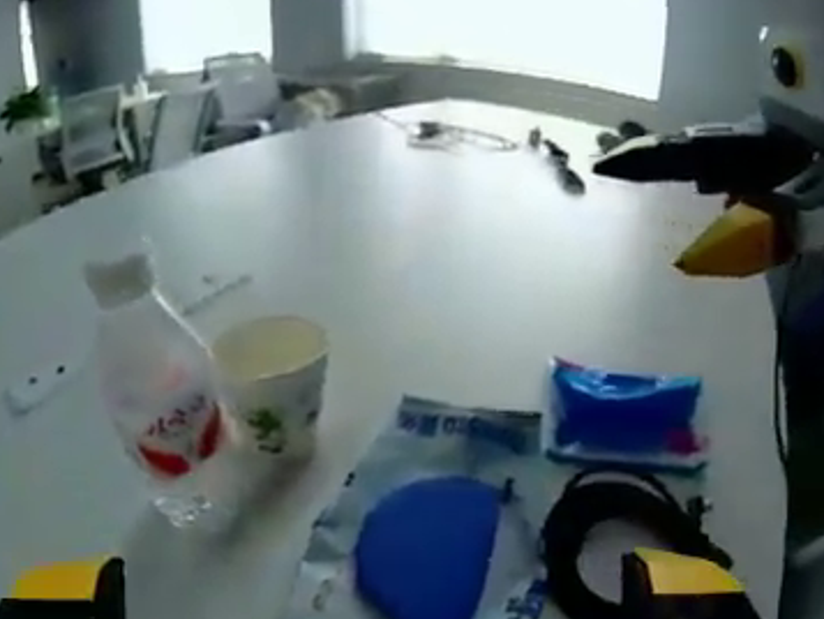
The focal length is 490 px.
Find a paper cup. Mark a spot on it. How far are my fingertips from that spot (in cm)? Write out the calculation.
Where the fingertips would meet: at (350, 543), depth ≈ 12.4 cm
Paper cup: at (268, 356), depth ≈ 31.2 cm
Ahead = object depth - fingertip depth = 31.2 - 12.4 = 18.8 cm
Right of the fingertips ≈ -5.6 cm
Down from the fingertips ≈ -4.9 cm
Total distance = sqrt(ahead^2 + right^2 + down^2) = sqrt(18.8^2 + (-5.6)^2 + (-4.9)^2) = 20.2 cm
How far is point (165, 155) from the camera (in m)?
1.481
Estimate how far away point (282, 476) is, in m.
0.313
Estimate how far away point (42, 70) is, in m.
4.238
